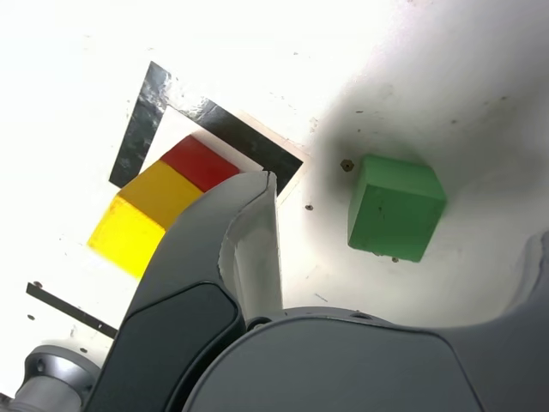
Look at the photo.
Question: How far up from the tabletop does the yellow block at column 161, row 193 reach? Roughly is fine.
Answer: It stands 8 cm high.

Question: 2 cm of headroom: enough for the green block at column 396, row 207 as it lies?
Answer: No

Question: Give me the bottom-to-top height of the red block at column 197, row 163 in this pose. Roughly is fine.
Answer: I'd say 3 cm.

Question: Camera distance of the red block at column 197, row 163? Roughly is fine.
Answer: Maybe 20 cm.

